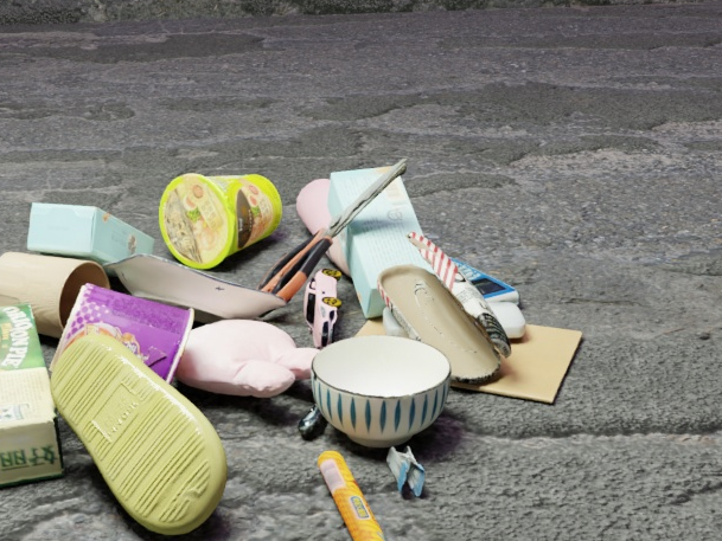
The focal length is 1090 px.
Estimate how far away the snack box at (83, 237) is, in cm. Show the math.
Edges: (29, 222), (154, 248)
Actual size ≈ 13.9 cm
Size in pixels = √((154 - 29)² + (248 - 222)²) = 128 px
Distance = focal length · actual size / size in pixels = 1090 · 13.9 / 128 = 118.4 cm
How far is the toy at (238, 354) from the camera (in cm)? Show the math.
Edges: (183, 350), (311, 366)
Actual size ≈ 11.7 cm
Size in pixels = √((311 - 183)² + (366 - 350)²) = 129 px
Distance = focal length · actual size / size in pixels = 1090 · 11.7 / 129 = 98.9 cm
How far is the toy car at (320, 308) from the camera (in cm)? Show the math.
Edges: (321, 268), (321, 348)
Actual size ≈ 8.0 cm
Size in pixels = 348 - 268 = 80 px
Distance = focal length · actual size / size in pixels = 1090 · 8.0 / 80 = 109.0 cm
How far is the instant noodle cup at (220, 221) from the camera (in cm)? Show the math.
Edges: (159, 219), (281, 219)
Actual size ≈ 14.6 cm
Size in pixels = 281 - 159 = 122 px
Distance = focal length · actual size / size in pixels = 1090 · 14.6 / 122 = 130.4 cm
